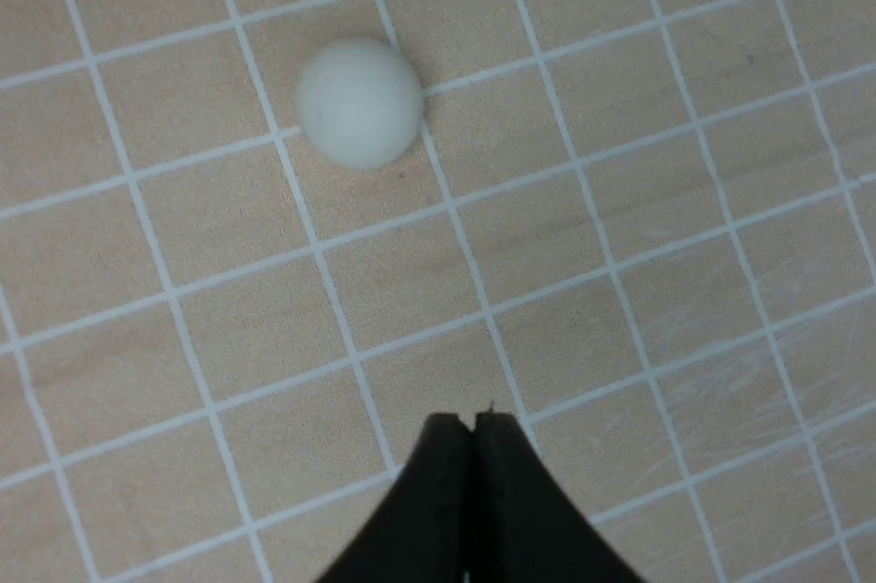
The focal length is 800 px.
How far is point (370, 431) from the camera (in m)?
0.262
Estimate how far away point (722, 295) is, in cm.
28.7
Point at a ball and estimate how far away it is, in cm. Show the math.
Pixel: (360, 102)
Endpoints: (321, 49), (400, 157)
Size in the image = √((400 - 321)² + (157 - 49)²) = 134 px
Physical size ≈ 4.0 cm
Depth = focal length × physical size / size in the image = 800 × 4.0 / 134 = 23.9 cm
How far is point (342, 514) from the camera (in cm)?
25.9
